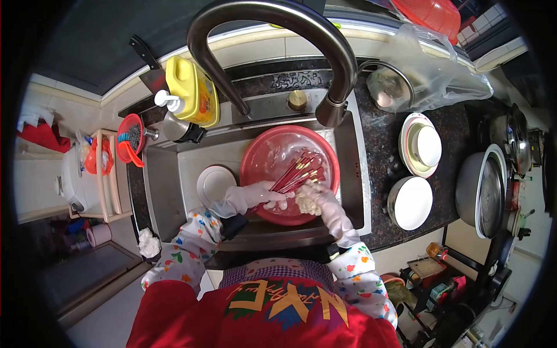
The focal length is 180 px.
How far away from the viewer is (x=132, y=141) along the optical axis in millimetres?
430

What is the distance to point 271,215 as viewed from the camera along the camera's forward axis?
1.787 ft

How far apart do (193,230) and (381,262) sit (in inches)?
58.46

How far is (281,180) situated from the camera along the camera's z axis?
492mm

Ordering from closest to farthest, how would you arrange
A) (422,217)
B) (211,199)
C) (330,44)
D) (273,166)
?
(330,44) < (422,217) < (273,166) < (211,199)

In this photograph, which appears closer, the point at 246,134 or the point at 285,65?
the point at 285,65

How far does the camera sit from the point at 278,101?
1.523 feet

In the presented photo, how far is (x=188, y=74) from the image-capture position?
0.983 ft

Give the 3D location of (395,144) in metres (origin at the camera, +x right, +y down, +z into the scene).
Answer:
(0.339, -0.089, 0.472)

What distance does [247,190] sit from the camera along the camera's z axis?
444 millimetres

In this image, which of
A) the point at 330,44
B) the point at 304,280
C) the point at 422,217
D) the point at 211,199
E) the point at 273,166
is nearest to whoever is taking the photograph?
the point at 330,44

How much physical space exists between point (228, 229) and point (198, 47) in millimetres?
376

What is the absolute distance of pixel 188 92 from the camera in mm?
299

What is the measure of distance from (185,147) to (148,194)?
0.267m

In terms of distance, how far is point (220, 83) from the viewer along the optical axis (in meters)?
0.273

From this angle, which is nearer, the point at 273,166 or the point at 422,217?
the point at 422,217

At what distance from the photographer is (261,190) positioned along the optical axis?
18.28 inches

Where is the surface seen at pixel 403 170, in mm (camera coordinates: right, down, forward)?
(366, -9, 467)

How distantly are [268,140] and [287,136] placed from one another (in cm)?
6.6

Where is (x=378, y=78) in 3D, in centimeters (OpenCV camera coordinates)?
(24.0, -24.6, 36.9)

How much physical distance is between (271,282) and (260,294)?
0.040m

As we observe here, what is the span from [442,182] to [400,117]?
0.305 m

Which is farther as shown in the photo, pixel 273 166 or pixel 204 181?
pixel 204 181
